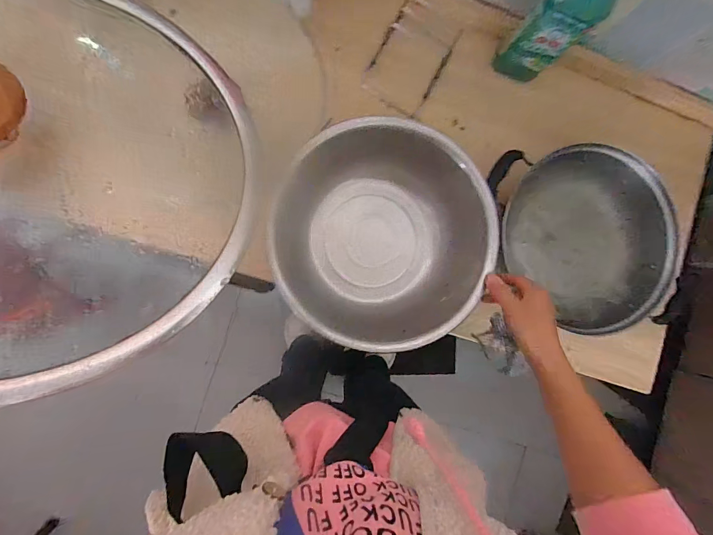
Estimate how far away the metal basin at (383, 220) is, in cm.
48.4
